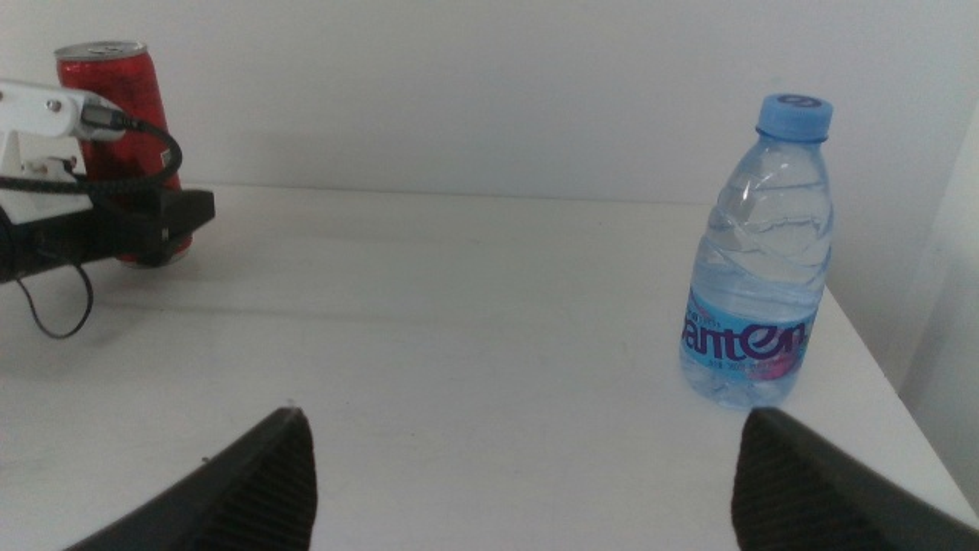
Confirm or deny: the bottle is wider than 10 centimetres. Reply YES or NO.
Answer: NO
From end to end, how long is the bottle, in centimetres?
Answer: close to 16.5 centimetres
Would you say the bottle or the can is farther from the camera?
Answer: The can is the farther one.
Find the distance between the can @ (107,68) and the bottle @ (762,251). Report lengths in centimetres.
Answer: Estimated: 40.2 centimetres.
